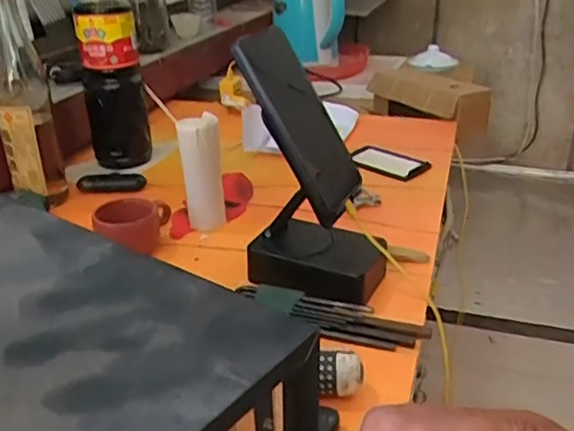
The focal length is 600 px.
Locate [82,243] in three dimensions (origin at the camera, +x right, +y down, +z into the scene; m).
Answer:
(-0.091, 0.013, 0.266)

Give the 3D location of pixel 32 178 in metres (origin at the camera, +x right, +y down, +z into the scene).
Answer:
(-0.296, -0.043, 0.700)

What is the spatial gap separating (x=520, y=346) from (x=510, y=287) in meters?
0.236

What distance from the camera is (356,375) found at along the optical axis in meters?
0.425

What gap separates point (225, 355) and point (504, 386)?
1153 mm

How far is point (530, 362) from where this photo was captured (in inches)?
49.41

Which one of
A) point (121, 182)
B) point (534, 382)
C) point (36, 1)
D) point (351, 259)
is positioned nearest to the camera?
point (351, 259)

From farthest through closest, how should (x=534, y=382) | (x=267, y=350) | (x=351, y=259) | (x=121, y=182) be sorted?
(x=534, y=382) → (x=121, y=182) → (x=351, y=259) → (x=267, y=350)

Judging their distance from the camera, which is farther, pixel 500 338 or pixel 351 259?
pixel 500 338

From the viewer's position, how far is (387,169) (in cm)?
80.8

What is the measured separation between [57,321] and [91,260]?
4.3cm

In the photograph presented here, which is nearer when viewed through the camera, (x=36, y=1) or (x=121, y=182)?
(x=121, y=182)

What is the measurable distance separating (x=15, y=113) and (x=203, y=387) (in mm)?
582

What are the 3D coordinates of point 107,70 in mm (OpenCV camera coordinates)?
(-232, -187, 776)

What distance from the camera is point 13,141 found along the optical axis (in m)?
0.680

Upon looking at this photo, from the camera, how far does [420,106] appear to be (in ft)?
3.368

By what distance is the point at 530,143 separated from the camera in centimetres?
184.9

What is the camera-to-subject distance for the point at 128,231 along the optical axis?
609 mm

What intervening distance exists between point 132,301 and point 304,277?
33.8 centimetres

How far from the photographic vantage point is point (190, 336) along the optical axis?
20.4cm

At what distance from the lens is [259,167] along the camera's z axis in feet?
2.761

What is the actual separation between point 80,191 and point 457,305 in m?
1.002
